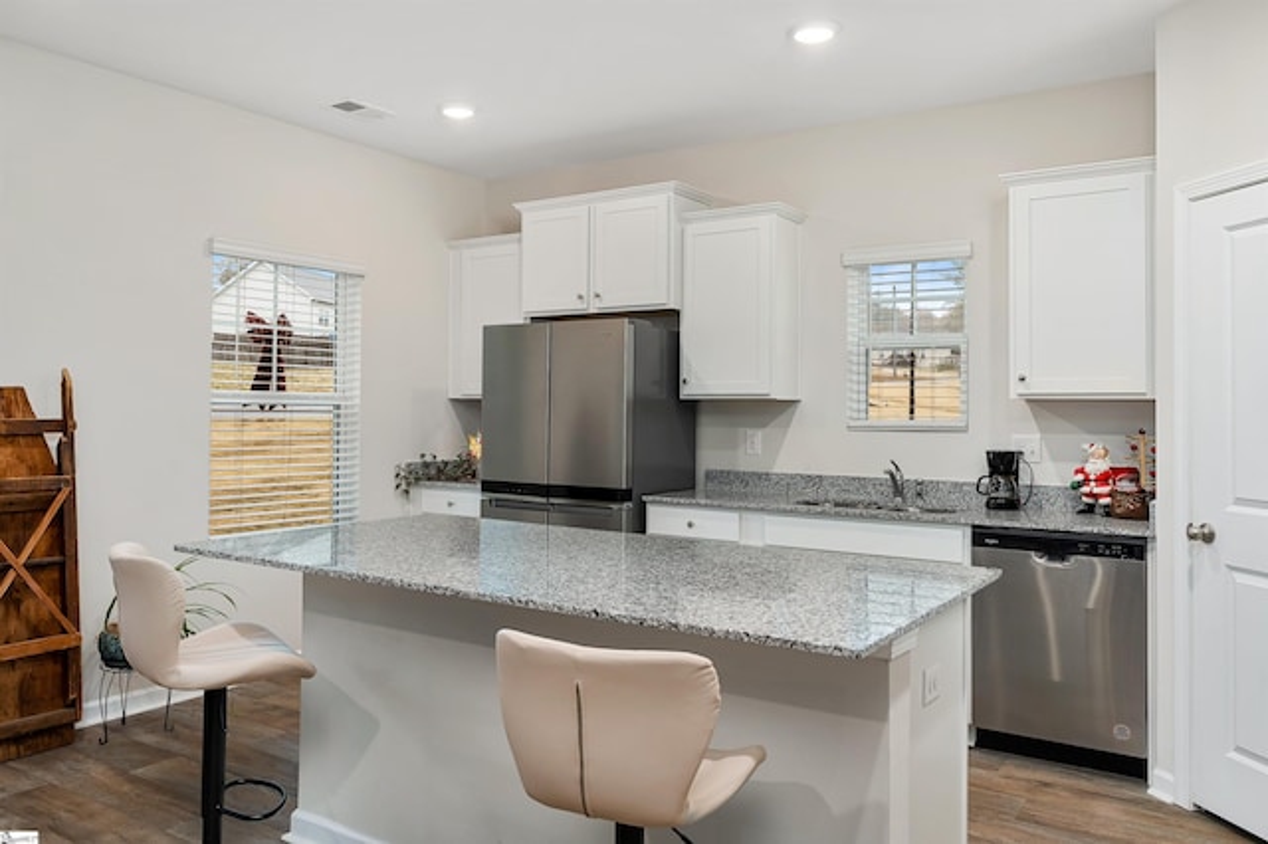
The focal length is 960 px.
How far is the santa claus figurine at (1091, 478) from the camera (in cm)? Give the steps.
Edge pixels: (1092, 443), (1090, 513)
Actual span ≈ 27.8 cm
Span in the image = √((1092 − 1090)² + (513 − 443)²) = 70 px
Distance = focal length × actual span ÷ span in the image = 960 × 27.8 ÷ 70 = 381.3 cm
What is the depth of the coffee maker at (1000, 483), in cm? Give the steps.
Edge pixels: (1004, 449), (1004, 510)
Actual span ≈ 25.7 cm
Span in the image = 510 − 449 = 61 px
Distance = focal length × actual span ÷ span in the image = 960 × 25.7 ÷ 61 = 404.5 cm
